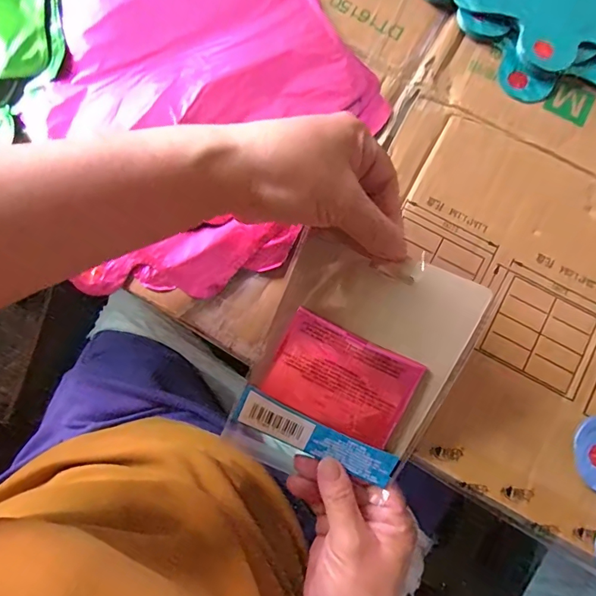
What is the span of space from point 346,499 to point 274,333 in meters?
0.118

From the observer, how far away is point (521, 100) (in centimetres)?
36.3

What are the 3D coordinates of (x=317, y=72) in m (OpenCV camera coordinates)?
(0.013, -0.168, 0.342)

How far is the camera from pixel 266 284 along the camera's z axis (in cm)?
31.9

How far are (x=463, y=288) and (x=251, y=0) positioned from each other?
274 millimetres

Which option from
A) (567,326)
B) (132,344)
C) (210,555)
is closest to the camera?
(210,555)

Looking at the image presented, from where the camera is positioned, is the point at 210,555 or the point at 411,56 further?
the point at 411,56

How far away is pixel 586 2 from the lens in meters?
0.381

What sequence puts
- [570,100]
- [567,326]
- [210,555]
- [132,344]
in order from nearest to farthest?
[210,555] → [567,326] → [570,100] → [132,344]

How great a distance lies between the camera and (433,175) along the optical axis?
34.4 cm

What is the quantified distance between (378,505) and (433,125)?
280 millimetres

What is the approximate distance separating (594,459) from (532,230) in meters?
0.161

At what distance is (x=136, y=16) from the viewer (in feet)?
1.157

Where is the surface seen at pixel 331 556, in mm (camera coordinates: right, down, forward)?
(21, 164, 279)

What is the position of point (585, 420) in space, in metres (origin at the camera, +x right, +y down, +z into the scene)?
(0.192, 0.083, 0.309)

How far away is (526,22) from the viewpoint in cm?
36.5

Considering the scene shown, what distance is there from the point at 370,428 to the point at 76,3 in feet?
1.275

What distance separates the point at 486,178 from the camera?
13.54 inches

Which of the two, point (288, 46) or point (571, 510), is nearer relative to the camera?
point (571, 510)

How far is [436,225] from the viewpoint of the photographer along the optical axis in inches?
13.20

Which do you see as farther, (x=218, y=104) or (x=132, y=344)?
(x=132, y=344)

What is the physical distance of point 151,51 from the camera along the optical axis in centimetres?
34.2

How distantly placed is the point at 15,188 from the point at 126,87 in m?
0.169
